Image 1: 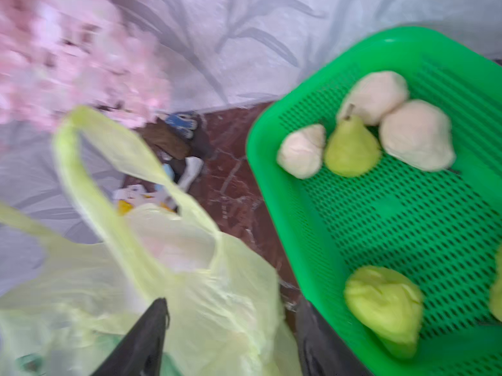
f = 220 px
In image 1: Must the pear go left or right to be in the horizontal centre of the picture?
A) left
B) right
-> A
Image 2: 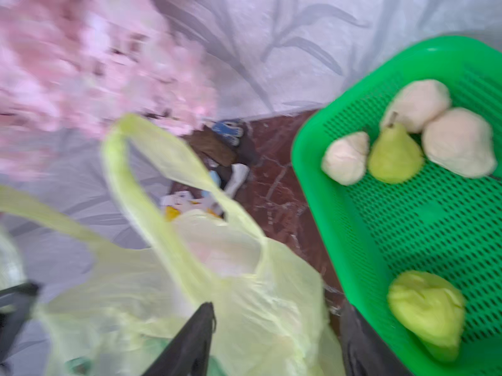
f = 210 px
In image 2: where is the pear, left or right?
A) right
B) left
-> A
